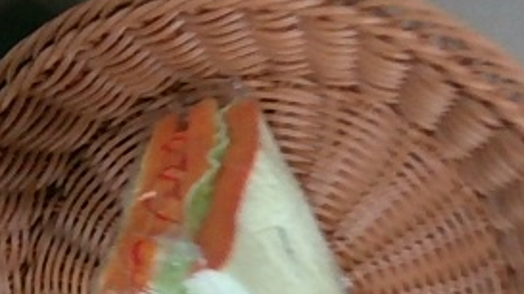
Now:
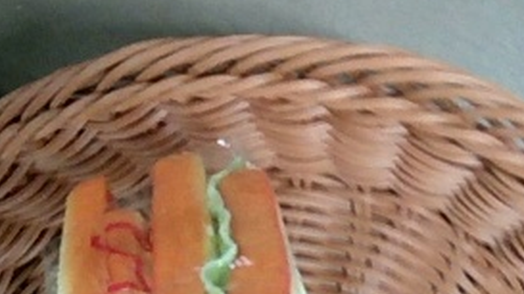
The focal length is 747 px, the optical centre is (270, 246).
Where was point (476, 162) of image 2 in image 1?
[406, 56]
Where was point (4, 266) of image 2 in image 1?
[63, 148]
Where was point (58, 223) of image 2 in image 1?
[103, 115]
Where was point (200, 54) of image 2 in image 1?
out of view
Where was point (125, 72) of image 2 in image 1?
out of view
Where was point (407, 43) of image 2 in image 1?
out of view
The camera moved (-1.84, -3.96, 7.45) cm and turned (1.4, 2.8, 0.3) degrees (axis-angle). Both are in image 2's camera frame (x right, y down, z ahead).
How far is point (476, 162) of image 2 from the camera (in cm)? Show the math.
Same point in image 1: (406, 56)
Lens distortion: small
Without the rotation = (406, 56) rotated by (-1.4, -2.8, -0.3) degrees = (367, 76)
Shift in x = 367 - 476 = -109 px
Pixels from centre = 367 - 270 = 97 px
Depth = (focal length × move right - pixels from centre × move ahead) / shift = (747 × (-1.84) - 97 × 7.45) / (-109) = (-1374.48 - 722.65) / (-109) = -2097.13 / (-109) = 19.2 cm
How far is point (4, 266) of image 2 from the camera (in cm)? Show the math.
Same point in image 1: (63, 148)
Lens distortion: small
Without the rotation = (63, 148) rotated by (-1.4, -2.8, -0.3) degrees = (23, 166)
Shift in y = 166 - 266 = -100 px
Pixels from centre = 166 - 246 = -80 px
Depth = (focal length × move down - pixels from centre × move ahead) / shift = (747 × (-3.96) - (-80) × 7.45) / (-100) = (-2958.12 - (-596)) / (-100) = -2362.12 / (-100) = 23.6 cm
